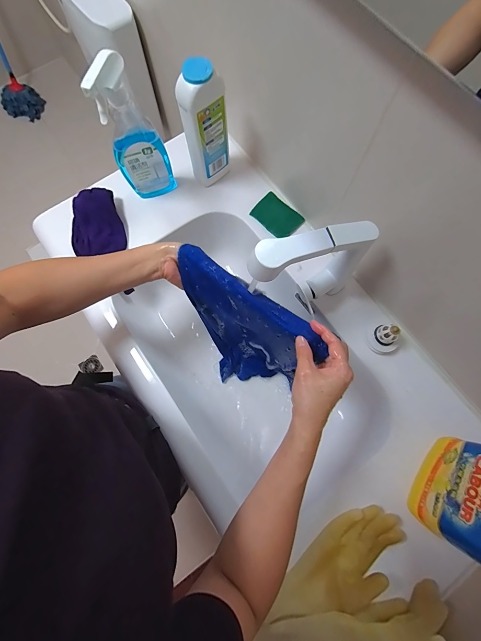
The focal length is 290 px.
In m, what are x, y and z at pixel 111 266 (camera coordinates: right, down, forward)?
(-0.200, -0.083, 0.455)

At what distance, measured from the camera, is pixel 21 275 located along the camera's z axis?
38.7 centimetres

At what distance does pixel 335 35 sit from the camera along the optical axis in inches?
20.56

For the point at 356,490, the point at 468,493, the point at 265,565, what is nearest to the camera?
the point at 265,565

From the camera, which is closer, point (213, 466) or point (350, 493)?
point (350, 493)

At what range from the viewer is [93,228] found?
1.943ft

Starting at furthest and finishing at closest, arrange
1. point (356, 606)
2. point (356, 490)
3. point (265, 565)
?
point (356, 490), point (356, 606), point (265, 565)

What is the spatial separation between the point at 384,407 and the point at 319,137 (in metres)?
0.58

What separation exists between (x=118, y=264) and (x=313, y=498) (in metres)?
0.53

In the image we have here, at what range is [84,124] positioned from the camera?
6.022 feet

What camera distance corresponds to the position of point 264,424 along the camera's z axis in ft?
2.08

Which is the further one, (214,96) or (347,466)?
(347,466)

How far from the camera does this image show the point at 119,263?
1.517 ft

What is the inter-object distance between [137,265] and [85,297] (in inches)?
3.60

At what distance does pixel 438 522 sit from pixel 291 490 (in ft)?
0.76

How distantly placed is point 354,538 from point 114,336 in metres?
0.53

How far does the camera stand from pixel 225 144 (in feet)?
1.93

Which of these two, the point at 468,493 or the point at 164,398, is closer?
the point at 468,493

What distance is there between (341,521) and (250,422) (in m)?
0.25

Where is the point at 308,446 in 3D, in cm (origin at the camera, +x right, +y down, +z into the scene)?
(8.0, 14.8, 34.7)

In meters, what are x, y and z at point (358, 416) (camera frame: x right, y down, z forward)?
(0.242, 0.196, 0.601)

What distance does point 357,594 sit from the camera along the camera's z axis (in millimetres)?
429

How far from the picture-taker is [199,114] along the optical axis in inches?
19.22
